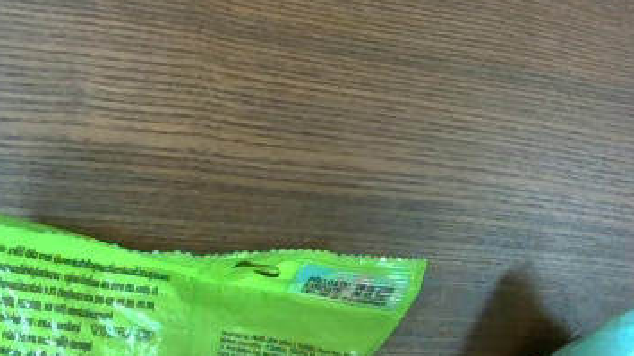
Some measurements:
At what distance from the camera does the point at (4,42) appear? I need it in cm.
Around 18.8 cm

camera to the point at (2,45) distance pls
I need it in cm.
Around 18.8 cm

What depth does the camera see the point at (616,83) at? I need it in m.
Around 0.264 m

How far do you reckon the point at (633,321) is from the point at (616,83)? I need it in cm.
Around 10.6 cm

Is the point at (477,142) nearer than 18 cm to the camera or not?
No

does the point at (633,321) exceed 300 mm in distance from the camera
No

